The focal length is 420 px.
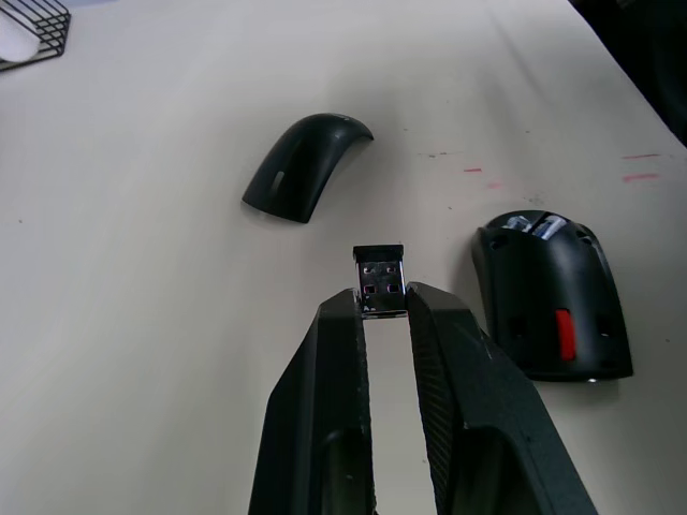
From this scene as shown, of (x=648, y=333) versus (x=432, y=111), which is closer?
(x=648, y=333)

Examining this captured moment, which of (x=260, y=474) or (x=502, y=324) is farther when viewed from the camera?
(x=502, y=324)

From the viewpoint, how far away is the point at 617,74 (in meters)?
0.326

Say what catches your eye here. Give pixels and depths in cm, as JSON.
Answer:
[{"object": "mouse cover", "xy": [303, 165], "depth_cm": 28.6}, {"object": "receiver", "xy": [379, 280], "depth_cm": 10.9}]

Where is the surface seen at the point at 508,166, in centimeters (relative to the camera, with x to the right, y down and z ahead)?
(11.1, -6.1, 28.4)

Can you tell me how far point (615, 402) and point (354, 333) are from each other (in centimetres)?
16.6

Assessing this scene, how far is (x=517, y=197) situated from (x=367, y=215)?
0.312ft

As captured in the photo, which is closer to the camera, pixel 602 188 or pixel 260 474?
pixel 260 474

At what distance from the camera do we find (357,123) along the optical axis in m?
0.322

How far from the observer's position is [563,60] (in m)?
0.351

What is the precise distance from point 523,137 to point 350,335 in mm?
276

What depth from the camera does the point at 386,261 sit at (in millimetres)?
112

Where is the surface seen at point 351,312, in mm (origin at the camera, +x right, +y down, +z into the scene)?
(2, 11, 82)

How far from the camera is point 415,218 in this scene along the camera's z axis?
269 mm

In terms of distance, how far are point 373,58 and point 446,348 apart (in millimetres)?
396

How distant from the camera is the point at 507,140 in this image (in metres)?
0.300

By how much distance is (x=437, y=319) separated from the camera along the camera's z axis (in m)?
0.077

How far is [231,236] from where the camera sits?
0.952ft
